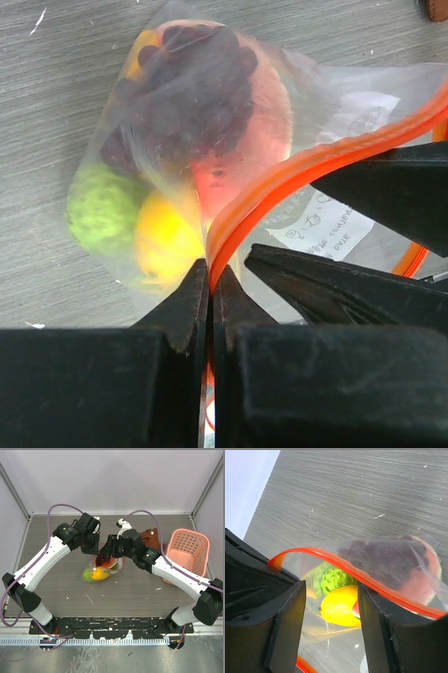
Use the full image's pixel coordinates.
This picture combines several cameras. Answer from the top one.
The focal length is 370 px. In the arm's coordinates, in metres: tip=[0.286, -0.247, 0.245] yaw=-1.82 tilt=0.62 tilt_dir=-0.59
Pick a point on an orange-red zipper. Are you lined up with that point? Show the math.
Orange-red zipper: pixel (308, 168)
Where the gripper would land, going straight down: (158, 174)
Gap right in the picture ≈ 0.026 m
Gap up in the picture ≈ 0.044 m
Picture right, in the arm's axes = (cos(yaw), sin(yaw)) = (cos(-1.82), sin(-1.82)) = (-0.247, -0.969)
Picture up, in the arm's axes = (-sin(yaw), cos(yaw)) = (0.969, -0.247)
Move = gap right · picture right + gap up · picture up = 0.026 · (-0.247, -0.969) + 0.044 · (0.969, -0.247) = (0.036, -0.036) m
New position = tip + move = (0.286, -0.247) + (0.036, -0.036) = (0.322, -0.283) m
Length of the move = √(0.036² + (-0.036)²) = 0.051 m
Lined up (within 0.02 m)? 0.051 ≥ 0.02, so no
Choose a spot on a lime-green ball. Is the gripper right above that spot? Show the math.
Lime-green ball: pixel (98, 206)
Where the gripper would land, going straight down: (158, 174)
Gap right in the picture ≈ -0.058 m
Gap up in the picture ≈ -0.028 m
Picture right, in the arm's axes = (cos(yaw), sin(yaw)) = (cos(-1.82), sin(-1.82)) = (-0.247, -0.969)
Picture up, in the arm's axes = (-sin(yaw), cos(yaw)) = (0.969, -0.247)
Move = gap right · picture right + gap up · picture up = -0.058 · (-0.247, -0.969) + (-0.028) · (0.969, -0.247) = (-0.013, 0.063) m
New position = tip + move = (0.286, -0.247) + (-0.013, 0.063) = (0.273, -0.184) m
Length of the move = √((-0.013)² + 0.063²) = 0.064 m
Lined up (within 0.02 m)? 0.064 ≥ 0.02, so no
